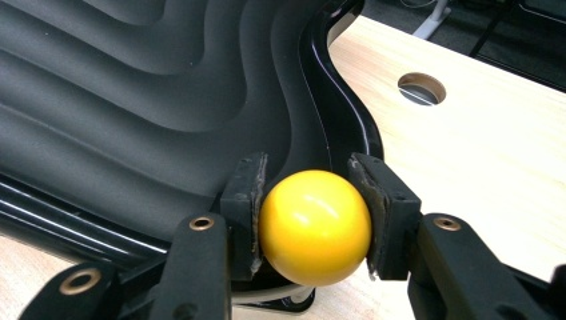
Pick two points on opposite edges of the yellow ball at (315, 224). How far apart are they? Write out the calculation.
True size ≈ 3.3 cm
Edge pixels: (315, 171), (315, 286)
Size in the image = 286 - 171 = 115 px
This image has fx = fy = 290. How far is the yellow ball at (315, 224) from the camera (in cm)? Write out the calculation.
Distance = focal length · true size / size in the image = 290 · 3.3 / 115 = 8.3 cm
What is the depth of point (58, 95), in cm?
12.6
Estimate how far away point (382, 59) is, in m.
0.328
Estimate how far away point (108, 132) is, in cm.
12.8
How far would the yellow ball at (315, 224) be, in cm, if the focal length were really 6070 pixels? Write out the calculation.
Distance = focal length · true size / size in the image = 6070 · 3.3 / 115 = 174.2 cm
